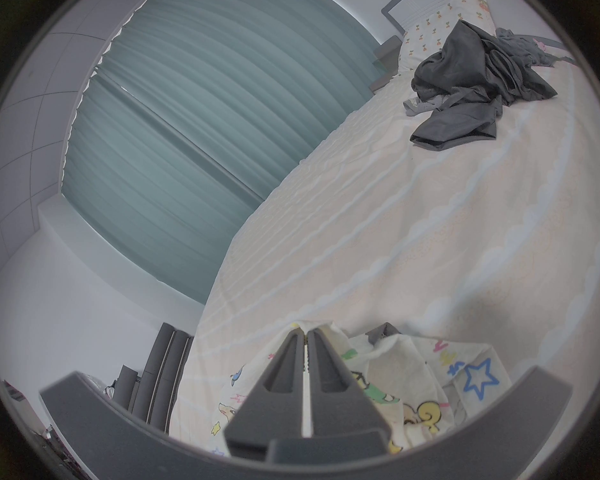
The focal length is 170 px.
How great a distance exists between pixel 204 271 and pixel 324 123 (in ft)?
6.16

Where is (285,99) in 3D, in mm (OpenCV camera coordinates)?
(-111, -1033, 995)

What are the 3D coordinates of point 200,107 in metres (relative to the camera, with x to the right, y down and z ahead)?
(-0.751, -1.003, 0.928)

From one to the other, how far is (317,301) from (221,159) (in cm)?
136.0

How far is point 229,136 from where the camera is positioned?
3.566ft

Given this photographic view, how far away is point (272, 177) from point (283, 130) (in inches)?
14.81

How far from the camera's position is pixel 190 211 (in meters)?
1.35

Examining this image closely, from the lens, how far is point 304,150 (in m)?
1.21

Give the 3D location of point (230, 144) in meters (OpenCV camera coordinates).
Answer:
(-0.539, -0.732, 1.120)

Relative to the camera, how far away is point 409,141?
24.5cm

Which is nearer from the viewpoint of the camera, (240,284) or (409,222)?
(409,222)

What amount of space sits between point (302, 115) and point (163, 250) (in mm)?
1888

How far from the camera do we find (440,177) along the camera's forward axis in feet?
0.52

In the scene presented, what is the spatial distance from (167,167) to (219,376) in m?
1.57

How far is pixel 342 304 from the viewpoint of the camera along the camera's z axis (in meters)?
0.18

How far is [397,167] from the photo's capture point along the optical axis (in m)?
0.24

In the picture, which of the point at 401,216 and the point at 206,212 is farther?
the point at 206,212

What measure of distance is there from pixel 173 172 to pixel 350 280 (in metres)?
1.62

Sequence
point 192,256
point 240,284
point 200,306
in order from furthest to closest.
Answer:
1. point 200,306
2. point 192,256
3. point 240,284

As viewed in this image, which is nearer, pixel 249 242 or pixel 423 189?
pixel 423 189

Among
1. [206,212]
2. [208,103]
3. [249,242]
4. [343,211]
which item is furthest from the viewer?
[206,212]

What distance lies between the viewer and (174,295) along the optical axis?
5.666 ft

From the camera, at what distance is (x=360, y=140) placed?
43.5 cm
